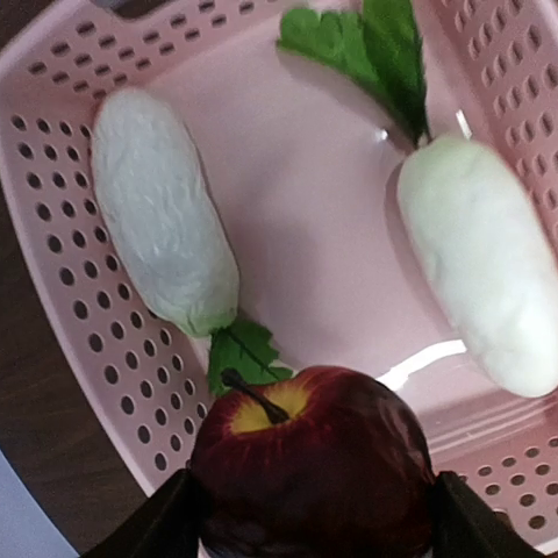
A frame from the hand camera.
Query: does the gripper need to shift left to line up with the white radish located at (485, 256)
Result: no
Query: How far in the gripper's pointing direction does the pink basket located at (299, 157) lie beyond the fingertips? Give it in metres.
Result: 0.131 m
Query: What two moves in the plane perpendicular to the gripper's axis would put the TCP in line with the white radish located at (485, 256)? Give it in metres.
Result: 0.063 m to the right / 0.043 m up
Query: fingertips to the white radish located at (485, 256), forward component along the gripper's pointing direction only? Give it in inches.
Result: 2.6 in
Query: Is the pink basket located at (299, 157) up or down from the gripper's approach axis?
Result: up
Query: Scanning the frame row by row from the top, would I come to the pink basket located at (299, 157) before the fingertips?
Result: yes
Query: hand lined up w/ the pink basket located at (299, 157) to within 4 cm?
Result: no
